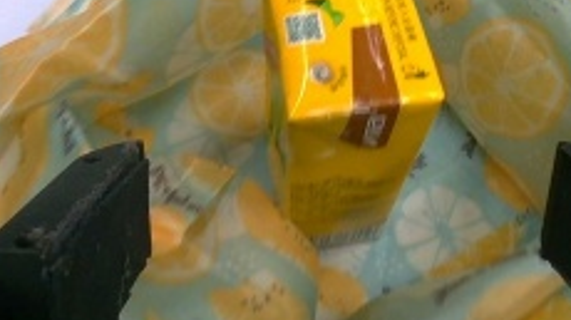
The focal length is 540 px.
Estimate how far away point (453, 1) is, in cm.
21.9
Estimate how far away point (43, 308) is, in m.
0.063
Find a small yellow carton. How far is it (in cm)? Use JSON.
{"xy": [346, 85], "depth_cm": 13.2}
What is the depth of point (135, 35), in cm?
17.3
